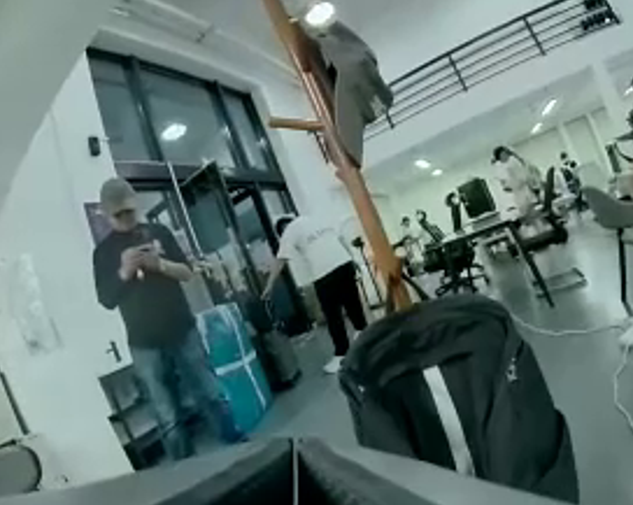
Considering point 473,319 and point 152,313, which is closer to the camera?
point 473,319

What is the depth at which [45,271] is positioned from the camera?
2224 mm

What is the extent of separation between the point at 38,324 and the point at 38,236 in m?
0.808

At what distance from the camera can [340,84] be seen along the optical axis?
518mm

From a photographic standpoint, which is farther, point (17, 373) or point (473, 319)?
point (17, 373)

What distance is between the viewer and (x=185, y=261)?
1.868 m

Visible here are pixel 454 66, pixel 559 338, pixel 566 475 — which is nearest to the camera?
pixel 566 475

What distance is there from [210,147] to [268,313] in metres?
3.136

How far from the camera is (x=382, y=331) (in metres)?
0.491

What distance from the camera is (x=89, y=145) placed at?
2.934m

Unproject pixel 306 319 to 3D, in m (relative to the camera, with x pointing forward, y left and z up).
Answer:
(5.348, 0.157, -1.043)

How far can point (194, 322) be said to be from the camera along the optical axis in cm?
177.4

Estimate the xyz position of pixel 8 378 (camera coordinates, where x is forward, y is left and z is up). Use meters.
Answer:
(1.568, 1.811, -0.732)

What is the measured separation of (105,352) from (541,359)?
9.671 ft

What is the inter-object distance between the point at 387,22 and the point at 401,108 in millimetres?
1715

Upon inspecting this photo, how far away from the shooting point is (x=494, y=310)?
0.477m

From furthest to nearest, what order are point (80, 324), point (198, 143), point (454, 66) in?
point (454, 66)
point (198, 143)
point (80, 324)

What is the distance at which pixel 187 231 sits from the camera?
406.9 cm

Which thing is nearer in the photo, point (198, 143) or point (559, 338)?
point (559, 338)

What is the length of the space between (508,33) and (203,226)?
572.3 cm

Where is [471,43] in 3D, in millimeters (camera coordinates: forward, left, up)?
(5333, -2669, 3584)

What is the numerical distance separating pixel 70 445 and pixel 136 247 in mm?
1433

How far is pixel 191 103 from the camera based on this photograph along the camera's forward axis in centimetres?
502.6
